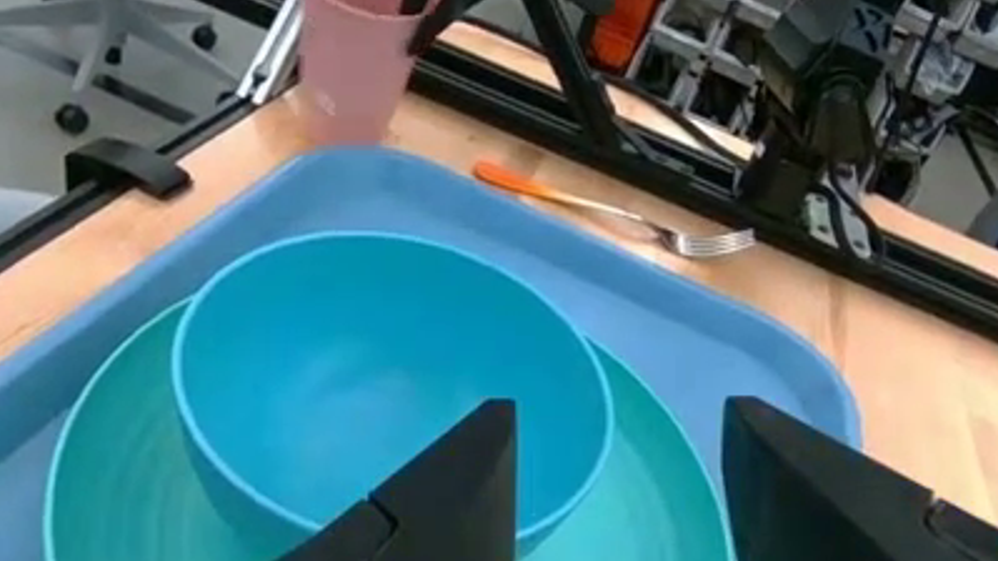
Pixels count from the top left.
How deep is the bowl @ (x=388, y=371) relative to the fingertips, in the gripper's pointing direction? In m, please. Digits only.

0.192

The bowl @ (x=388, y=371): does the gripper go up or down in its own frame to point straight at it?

down

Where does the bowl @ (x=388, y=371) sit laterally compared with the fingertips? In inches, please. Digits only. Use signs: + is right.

-2.8

